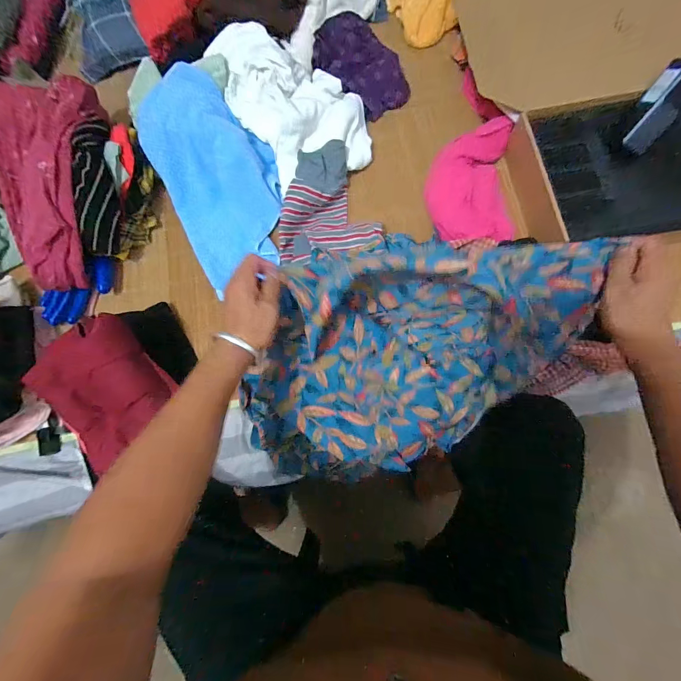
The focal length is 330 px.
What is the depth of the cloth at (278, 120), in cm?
64.1
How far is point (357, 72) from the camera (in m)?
0.634
